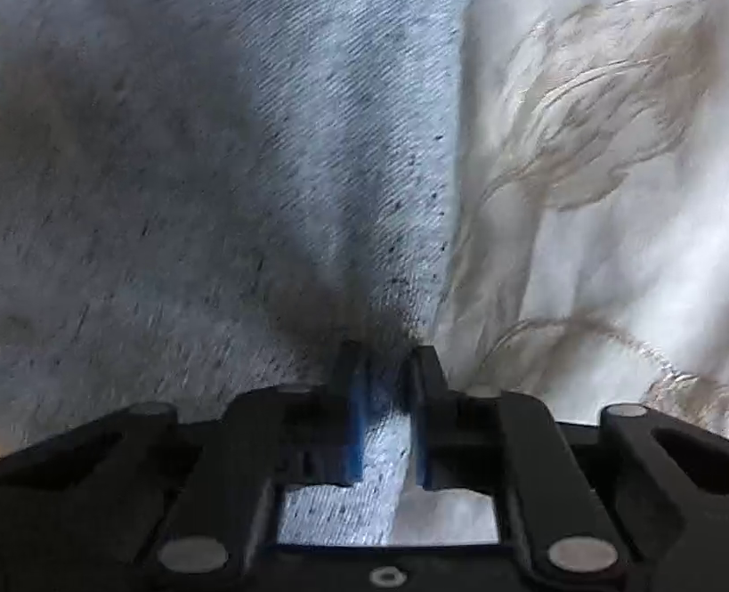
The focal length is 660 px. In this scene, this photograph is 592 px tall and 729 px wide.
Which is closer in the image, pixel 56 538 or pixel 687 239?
pixel 56 538

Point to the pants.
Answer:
(195, 118)

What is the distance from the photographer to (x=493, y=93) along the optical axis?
0.634 ft

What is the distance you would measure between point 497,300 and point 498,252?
1.4 cm

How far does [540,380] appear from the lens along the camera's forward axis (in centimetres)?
17.7

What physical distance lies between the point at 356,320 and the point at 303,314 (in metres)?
0.015

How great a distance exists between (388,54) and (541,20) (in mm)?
62

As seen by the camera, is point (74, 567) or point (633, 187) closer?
point (74, 567)

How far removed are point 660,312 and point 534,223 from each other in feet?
0.146

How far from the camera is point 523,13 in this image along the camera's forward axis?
0.191 metres

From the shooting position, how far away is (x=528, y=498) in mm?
70

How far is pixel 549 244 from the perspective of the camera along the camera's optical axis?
181 mm

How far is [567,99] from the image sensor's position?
0.182 m

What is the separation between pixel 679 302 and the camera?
0.532 ft

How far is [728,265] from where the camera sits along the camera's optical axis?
15.7 centimetres

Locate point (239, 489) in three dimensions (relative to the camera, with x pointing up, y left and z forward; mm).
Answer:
(-22, 14, 72)

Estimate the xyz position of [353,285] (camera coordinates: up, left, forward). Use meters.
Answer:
(0.003, 0.003, 0.160)

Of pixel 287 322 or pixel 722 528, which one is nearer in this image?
pixel 722 528
